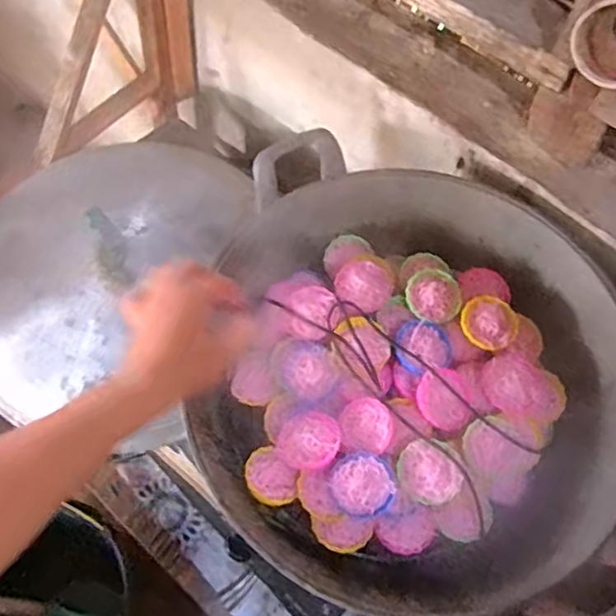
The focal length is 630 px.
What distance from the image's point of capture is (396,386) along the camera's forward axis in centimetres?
68.0

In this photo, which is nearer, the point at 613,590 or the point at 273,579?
the point at 613,590

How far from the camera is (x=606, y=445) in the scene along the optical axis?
2.124ft

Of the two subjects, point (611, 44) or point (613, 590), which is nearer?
point (613, 590)

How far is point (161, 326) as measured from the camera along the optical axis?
43.8 cm

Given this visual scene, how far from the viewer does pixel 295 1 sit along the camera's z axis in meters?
0.854

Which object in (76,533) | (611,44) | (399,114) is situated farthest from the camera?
(76,533)

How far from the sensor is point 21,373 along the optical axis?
2.525 ft

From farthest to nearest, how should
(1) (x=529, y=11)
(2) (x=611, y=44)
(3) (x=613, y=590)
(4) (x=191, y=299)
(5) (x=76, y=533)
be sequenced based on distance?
(5) (x=76, y=533) > (1) (x=529, y=11) > (2) (x=611, y=44) > (3) (x=613, y=590) > (4) (x=191, y=299)

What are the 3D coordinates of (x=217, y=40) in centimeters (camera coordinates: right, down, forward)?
(-14.1, -41.4, 97.6)

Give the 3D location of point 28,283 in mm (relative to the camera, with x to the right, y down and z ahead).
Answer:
(-355, -31, 800)

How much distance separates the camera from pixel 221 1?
0.910 metres

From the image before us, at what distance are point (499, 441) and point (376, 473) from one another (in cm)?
13.2

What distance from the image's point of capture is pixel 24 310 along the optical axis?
794mm

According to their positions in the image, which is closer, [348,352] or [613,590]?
[613,590]

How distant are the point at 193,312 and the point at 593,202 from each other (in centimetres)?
51.7

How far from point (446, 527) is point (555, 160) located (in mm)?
442

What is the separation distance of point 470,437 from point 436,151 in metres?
0.374

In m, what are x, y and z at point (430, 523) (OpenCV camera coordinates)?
(0.121, 0.213, 0.624)

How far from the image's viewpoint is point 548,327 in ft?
2.386

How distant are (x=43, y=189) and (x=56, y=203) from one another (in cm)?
3.5

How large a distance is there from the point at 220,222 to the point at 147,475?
0.365 m

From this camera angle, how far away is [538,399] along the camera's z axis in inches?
25.77
